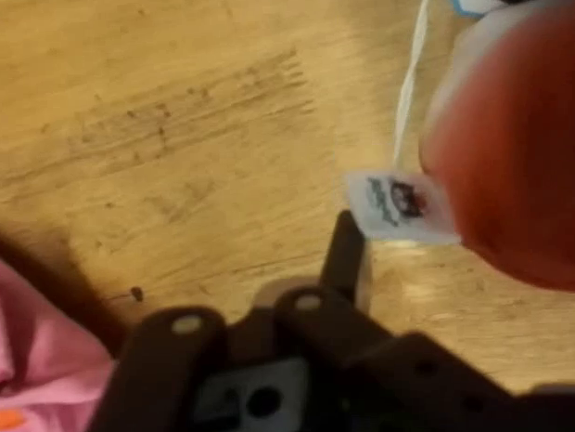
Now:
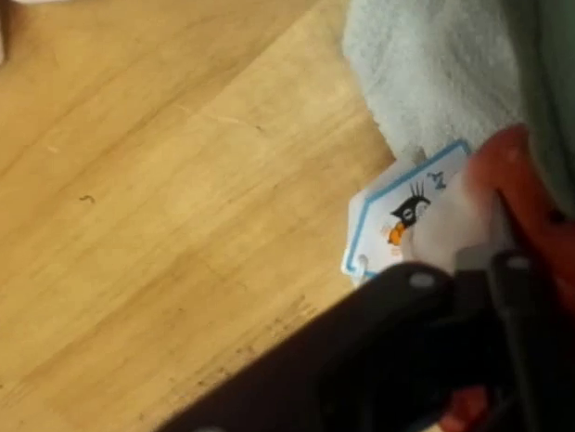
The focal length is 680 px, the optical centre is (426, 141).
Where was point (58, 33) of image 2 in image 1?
out of view
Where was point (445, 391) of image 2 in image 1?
on the gripper
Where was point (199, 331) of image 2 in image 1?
[154, 48]
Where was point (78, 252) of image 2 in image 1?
out of view
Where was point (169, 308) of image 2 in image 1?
[128, 6]
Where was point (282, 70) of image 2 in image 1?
out of view
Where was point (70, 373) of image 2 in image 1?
out of view
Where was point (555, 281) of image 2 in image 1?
on the gripper
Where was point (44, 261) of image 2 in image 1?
out of view
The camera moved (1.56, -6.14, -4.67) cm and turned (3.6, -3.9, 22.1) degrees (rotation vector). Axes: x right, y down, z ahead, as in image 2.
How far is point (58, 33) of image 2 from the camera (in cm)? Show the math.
Same point in image 1: out of view, so can't triangulate
Depth ≈ 23.7 cm
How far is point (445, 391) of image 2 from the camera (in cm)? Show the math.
Same point in image 1: it moves with the camera, so can't triangulate
Depth ≈ 12.3 cm
